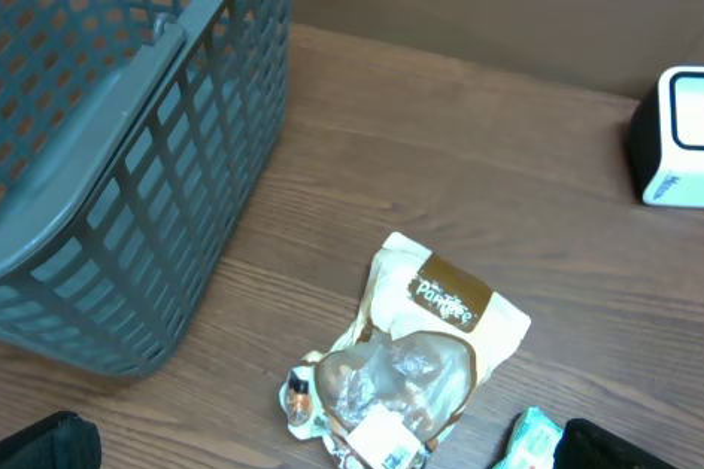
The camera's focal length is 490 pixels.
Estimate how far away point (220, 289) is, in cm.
47.7
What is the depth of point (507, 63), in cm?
63.0
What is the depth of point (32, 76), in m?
0.49
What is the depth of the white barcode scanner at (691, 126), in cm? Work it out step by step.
Actual span ~ 14.0 cm
Edges: (691, 67), (691, 206)
Apparent span = 206 - 67 = 139 px
Depth = focal length * actual span / apparent span = 490 * 14.0 / 139 = 49.4 cm
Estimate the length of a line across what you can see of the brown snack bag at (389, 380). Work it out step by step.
Actual span ~ 20.7 cm
Edges: (334, 461), (463, 273)
Apparent span = sqrt((463 - 334)**2 + (461 - 273)**2) = 228 px
